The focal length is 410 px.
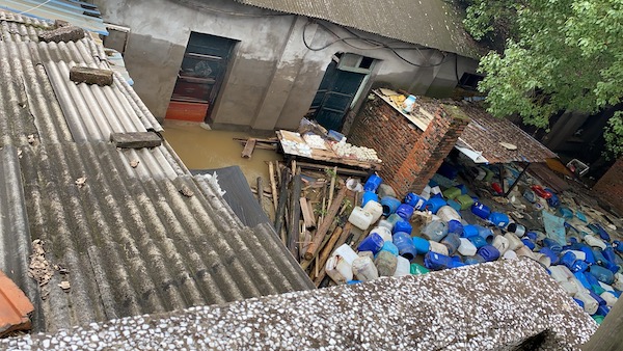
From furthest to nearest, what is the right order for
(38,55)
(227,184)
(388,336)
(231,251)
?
(227,184)
(38,55)
(231,251)
(388,336)

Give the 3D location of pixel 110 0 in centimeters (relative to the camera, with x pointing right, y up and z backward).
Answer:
(-398, 347, -816)

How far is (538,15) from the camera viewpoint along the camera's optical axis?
1008cm

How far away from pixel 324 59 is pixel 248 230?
852 cm

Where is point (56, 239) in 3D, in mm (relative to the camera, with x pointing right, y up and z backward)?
(-1723, -432, -2783)

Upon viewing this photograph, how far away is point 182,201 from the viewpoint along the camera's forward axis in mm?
3762

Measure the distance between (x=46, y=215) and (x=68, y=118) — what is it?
65.7 inches

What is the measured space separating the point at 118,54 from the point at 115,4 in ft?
6.88

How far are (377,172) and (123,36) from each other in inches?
284

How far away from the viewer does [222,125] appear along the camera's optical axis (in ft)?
37.8

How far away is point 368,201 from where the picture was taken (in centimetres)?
995

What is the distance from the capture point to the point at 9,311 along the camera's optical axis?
2029 millimetres

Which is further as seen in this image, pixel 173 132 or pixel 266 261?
pixel 173 132

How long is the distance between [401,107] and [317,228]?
464 centimetres

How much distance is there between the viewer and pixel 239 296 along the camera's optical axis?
9.30 feet

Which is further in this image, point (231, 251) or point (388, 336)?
point (231, 251)

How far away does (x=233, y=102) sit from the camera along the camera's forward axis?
11.2 metres

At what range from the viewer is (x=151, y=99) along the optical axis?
1002 centimetres

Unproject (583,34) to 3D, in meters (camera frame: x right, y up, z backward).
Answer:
(5.41, 2.80, -8.20)

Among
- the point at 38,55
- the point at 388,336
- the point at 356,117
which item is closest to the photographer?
the point at 388,336

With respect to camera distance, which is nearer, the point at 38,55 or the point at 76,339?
the point at 76,339

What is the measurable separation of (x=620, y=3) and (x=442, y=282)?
7628mm

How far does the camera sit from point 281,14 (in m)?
9.91
